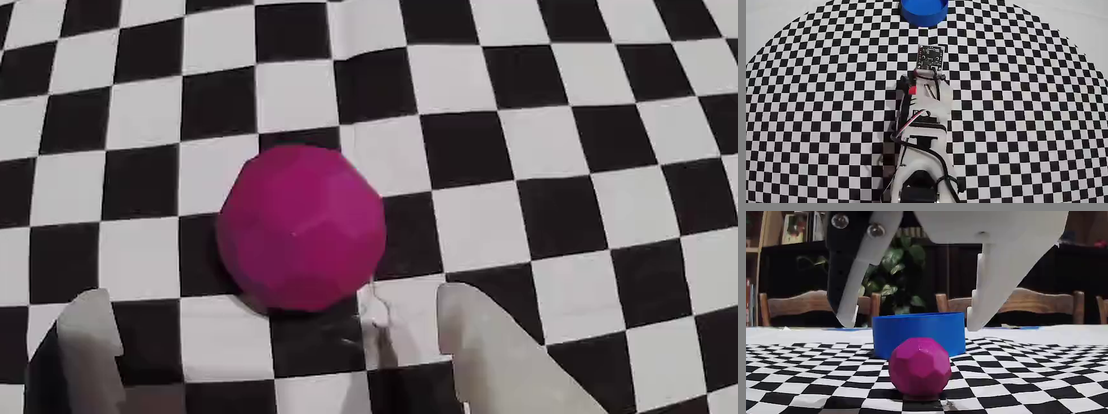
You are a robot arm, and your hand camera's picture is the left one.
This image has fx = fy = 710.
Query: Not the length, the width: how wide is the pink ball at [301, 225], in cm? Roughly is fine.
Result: 3 cm.
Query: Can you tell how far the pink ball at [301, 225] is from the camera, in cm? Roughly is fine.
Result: 13 cm.
